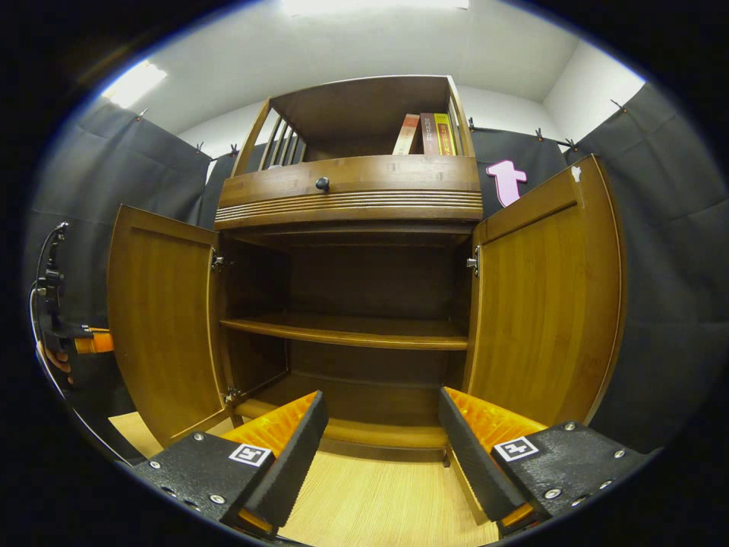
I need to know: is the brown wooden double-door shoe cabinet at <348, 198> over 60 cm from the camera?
No
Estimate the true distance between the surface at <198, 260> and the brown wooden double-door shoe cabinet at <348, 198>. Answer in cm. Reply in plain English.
36.0 cm or so.
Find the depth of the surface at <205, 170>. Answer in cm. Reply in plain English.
104.2 cm from the camera.
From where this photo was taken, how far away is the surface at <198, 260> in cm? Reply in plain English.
Depth: 44.8 cm.
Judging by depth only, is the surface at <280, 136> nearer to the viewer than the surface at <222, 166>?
Yes
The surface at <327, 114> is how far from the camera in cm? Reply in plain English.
I'd estimate 73.0 cm.
